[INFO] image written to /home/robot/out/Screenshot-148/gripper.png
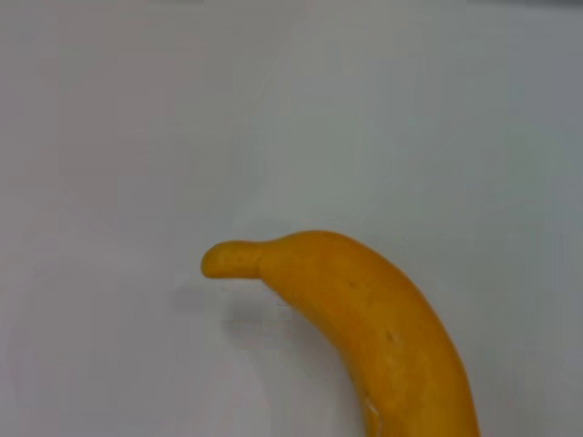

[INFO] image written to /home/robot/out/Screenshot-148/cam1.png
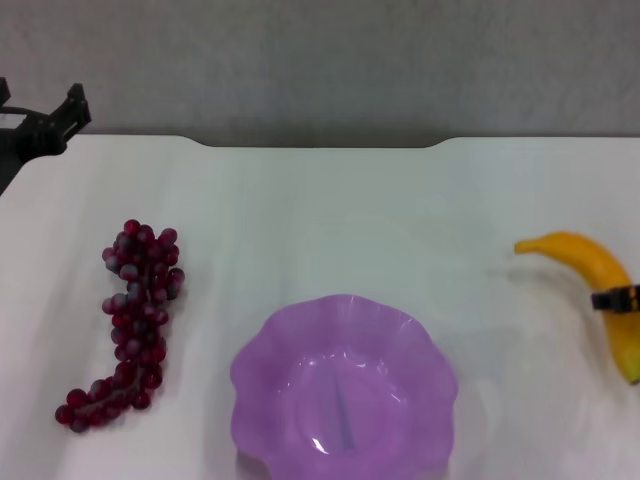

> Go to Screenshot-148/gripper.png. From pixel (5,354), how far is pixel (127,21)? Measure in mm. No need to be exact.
231
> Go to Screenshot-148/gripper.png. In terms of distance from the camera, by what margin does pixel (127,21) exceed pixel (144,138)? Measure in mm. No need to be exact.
56
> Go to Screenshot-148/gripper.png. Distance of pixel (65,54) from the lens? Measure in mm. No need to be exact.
354
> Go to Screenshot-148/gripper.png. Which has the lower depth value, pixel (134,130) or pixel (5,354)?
pixel (5,354)
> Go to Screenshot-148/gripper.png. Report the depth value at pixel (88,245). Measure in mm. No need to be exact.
276
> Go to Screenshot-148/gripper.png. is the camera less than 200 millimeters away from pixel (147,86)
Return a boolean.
false
